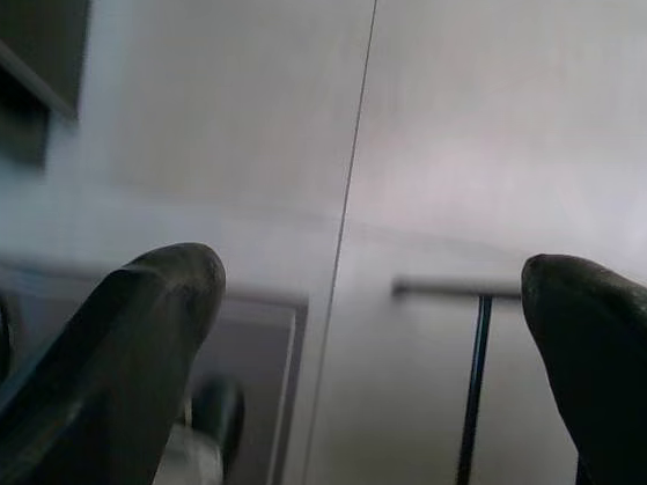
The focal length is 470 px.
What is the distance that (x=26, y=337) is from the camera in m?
0.628

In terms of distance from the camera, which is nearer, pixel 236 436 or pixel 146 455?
pixel 146 455

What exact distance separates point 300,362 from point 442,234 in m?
0.280

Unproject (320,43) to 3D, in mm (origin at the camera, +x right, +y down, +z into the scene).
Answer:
(-5, -291, 679)

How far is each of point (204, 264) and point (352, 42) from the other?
666 millimetres

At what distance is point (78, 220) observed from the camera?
0.642 metres

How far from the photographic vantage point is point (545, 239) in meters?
0.709

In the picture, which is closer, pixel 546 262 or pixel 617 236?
pixel 546 262

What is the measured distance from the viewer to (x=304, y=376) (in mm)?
669

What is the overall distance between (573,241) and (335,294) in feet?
1.248

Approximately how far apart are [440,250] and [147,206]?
0.425 meters

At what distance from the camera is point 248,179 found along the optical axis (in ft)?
2.165

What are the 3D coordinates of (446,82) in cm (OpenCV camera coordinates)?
(18.5, -24.0, 69.7)

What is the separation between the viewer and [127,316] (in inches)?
2.63

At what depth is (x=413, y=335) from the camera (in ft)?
2.245

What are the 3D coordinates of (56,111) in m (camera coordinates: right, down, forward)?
(-0.352, -0.172, 0.618)

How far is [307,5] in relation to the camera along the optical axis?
68.1 cm

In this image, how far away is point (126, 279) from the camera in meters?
0.074

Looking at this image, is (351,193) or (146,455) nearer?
(146,455)

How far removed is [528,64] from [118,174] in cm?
63.1

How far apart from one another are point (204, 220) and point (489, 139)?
43.7cm
